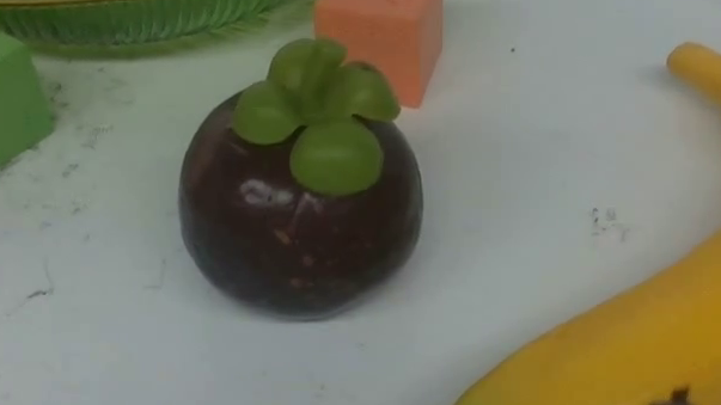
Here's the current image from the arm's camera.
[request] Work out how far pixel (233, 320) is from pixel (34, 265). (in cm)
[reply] 6.3
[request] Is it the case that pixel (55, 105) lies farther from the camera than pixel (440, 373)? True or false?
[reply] true
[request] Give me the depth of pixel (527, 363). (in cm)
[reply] 24.1
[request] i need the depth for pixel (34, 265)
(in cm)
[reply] 31.1
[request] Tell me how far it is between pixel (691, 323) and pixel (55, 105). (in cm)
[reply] 22.5
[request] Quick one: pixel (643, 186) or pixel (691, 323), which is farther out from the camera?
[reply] pixel (643, 186)
